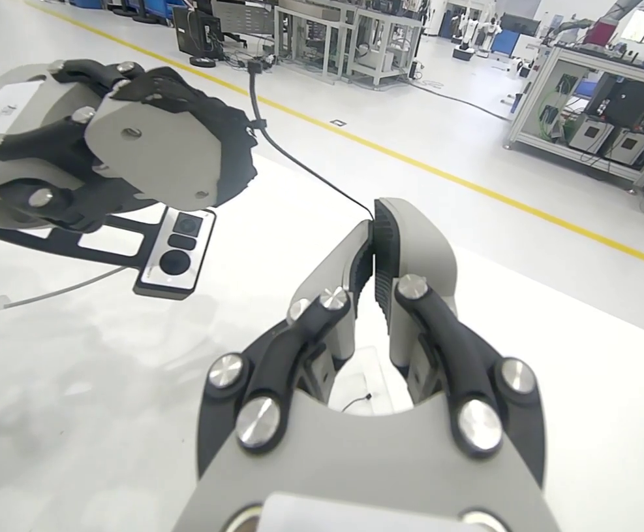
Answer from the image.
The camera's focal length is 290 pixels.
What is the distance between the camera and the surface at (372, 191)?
Approximately 1.77 m.
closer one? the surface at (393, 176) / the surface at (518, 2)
The surface at (393, 176).
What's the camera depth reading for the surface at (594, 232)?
Approximately 1.65 m.
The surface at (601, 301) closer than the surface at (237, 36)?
Yes.
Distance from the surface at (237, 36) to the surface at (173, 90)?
Approximately 4.78 m.
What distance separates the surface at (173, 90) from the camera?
Approximately 0.10 m.
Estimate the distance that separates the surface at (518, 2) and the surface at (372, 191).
Approximately 5.54 m.
